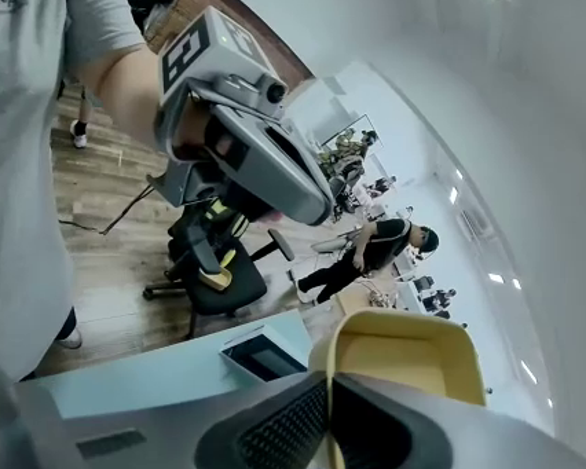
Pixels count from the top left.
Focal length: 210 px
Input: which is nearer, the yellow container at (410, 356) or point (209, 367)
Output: The yellow container at (410, 356)
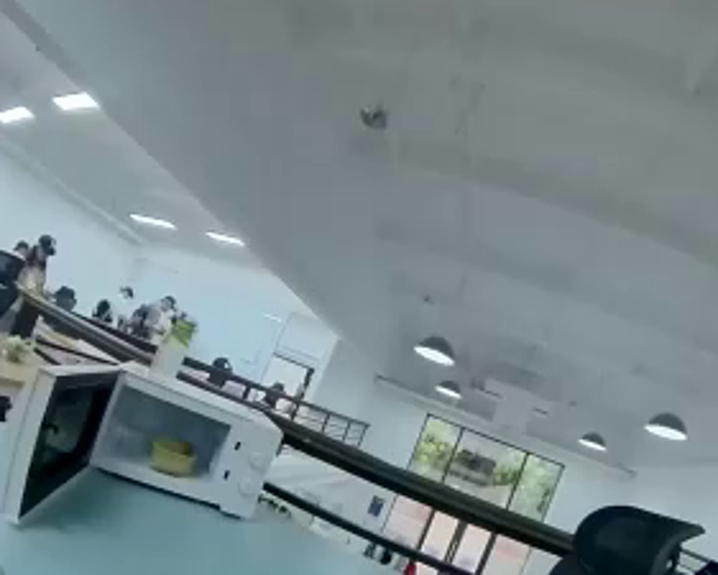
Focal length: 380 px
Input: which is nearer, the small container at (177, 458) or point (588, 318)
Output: The small container at (177, 458)
